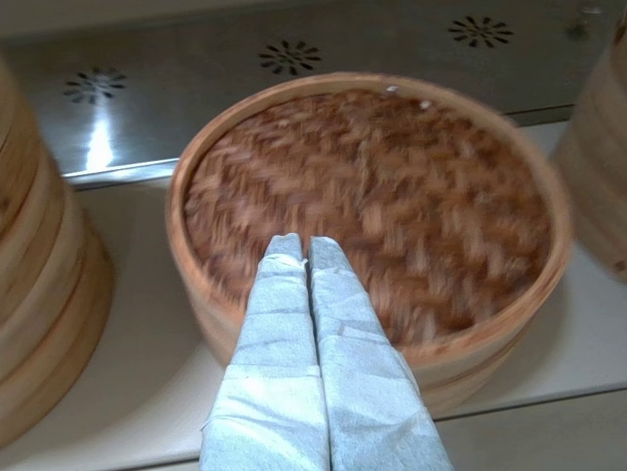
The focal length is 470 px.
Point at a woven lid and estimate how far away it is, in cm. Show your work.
Pixel: (363, 168)
Endpoints: (193, 172), (548, 254)
Size in the image = sqrt((548 - 193)**2 + (254 - 172)**2) = 364 px
Real size ~ 24.5 cm
Depth = focal length * real size / size in the image = 470 * 24.5 / 364 = 31.6 cm
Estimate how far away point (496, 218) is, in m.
0.311
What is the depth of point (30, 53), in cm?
64.4
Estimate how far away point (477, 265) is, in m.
0.292
